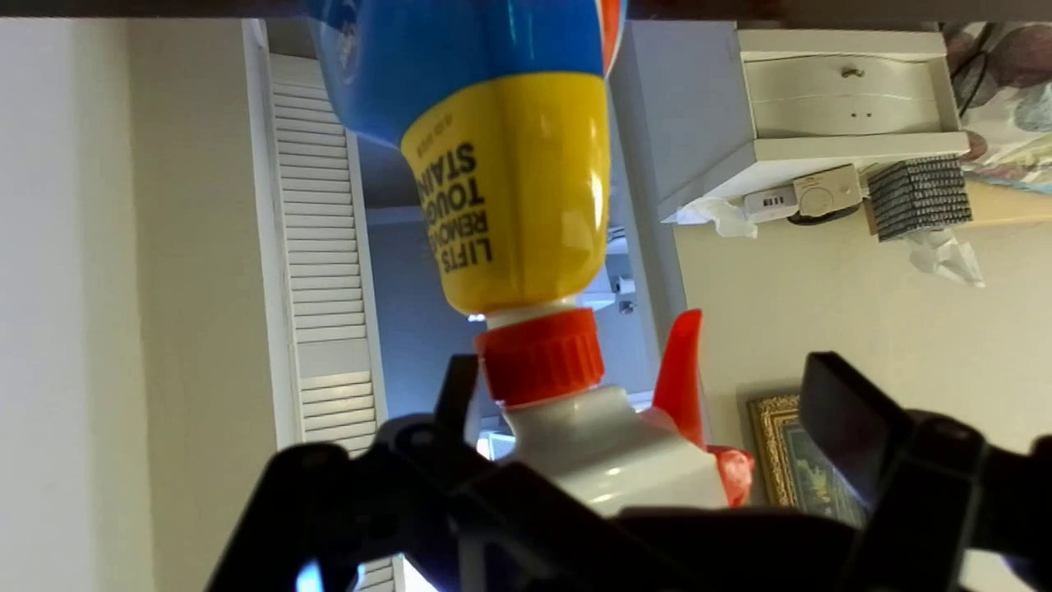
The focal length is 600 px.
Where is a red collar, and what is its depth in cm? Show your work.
Pixel: (542, 358)
Edges: (532, 320), (553, 399)
Span in the image = √((553 − 532)² + (399 − 320)²) = 82 px
Real span ≈ 2.4 cm
Distance from the camera = focal length × real span ÷ span in the image = 600 × 2.4 ÷ 82 = 17.6 cm
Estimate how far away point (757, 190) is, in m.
1.097
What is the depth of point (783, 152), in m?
0.960
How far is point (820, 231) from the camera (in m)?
1.343
